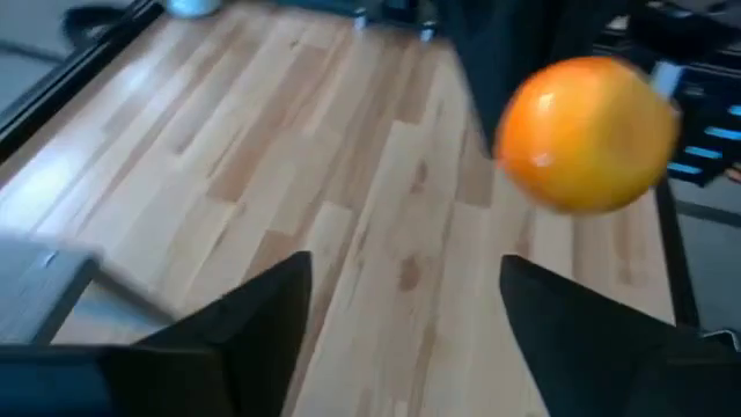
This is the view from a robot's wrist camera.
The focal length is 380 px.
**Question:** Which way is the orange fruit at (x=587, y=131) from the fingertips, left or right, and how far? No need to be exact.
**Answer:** right: 1 inch

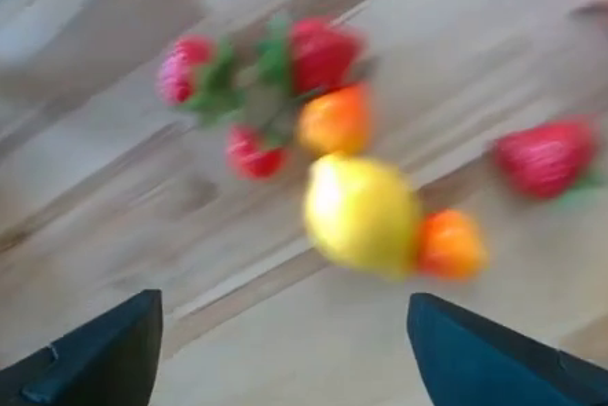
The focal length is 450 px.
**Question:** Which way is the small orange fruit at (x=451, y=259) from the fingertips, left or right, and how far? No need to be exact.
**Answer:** right: 3 inches

